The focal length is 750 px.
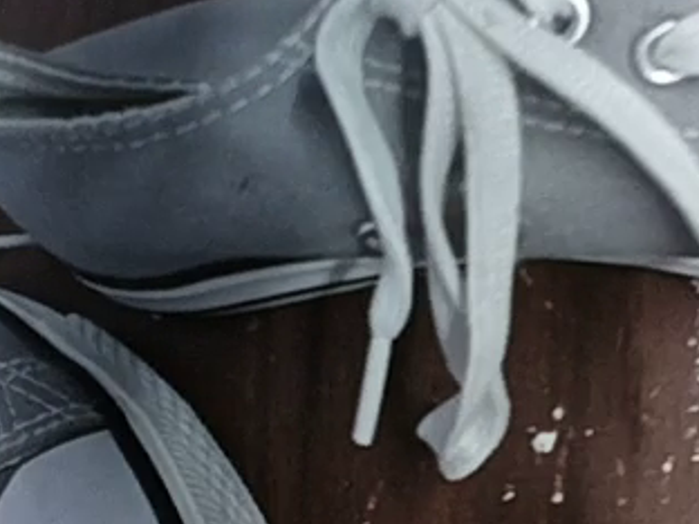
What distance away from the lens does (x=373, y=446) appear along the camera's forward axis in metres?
0.150

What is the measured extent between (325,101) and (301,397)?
72 mm

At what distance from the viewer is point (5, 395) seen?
0.428 ft

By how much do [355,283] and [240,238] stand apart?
0.131 feet

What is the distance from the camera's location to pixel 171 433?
135mm

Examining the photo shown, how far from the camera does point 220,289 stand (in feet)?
0.467

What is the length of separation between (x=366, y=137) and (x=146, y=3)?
127 mm

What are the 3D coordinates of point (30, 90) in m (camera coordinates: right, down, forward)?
(-0.055, -0.028, 0.119)

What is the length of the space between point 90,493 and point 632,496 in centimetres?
10.0

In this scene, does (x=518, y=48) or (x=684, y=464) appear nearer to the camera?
(x=518, y=48)

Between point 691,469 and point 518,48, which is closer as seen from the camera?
point 518,48

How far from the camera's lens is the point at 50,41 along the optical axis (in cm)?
20.4

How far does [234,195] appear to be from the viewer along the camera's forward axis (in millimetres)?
112

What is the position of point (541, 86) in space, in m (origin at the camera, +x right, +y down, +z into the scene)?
(0.026, -0.024, 0.097)

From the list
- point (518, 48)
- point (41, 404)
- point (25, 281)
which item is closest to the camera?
point (518, 48)

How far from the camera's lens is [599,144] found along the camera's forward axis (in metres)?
0.100

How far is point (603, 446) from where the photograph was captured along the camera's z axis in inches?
5.39

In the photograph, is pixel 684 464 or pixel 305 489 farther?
pixel 305 489

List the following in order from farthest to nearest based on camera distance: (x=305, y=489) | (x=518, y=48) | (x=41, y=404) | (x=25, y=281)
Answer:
(x=25, y=281) → (x=305, y=489) → (x=41, y=404) → (x=518, y=48)

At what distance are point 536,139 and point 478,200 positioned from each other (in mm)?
15

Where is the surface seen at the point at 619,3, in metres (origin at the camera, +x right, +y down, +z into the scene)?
(0.037, -0.036, 0.096)

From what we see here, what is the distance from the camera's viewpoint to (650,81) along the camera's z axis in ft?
0.320
